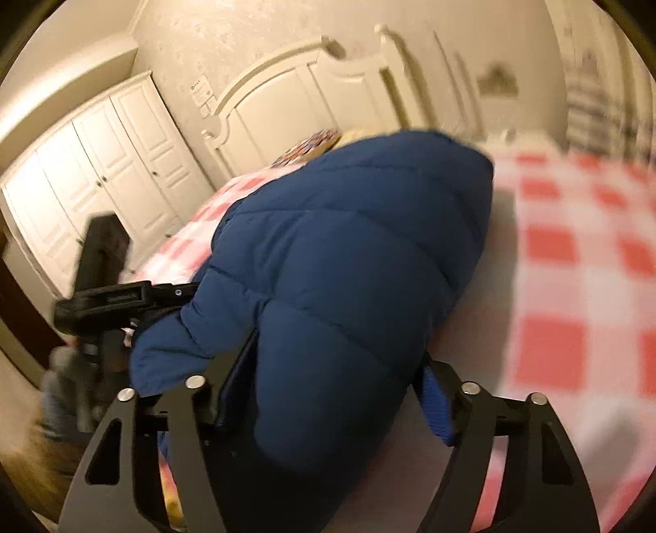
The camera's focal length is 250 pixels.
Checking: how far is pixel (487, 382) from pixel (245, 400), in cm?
~14.3 cm
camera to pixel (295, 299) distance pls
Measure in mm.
~100 mm
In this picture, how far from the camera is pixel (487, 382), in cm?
~12.9 cm
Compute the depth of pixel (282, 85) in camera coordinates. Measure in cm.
~106.4 cm
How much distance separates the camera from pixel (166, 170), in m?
~1.786 m
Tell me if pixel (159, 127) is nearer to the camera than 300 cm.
Yes
